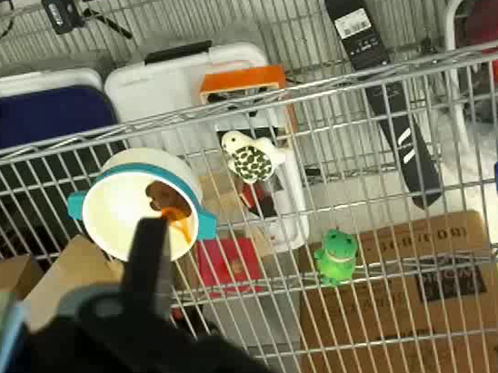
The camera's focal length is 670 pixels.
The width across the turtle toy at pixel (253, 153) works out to 65 millimetres.
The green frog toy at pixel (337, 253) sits 735 millimetres from the camera.
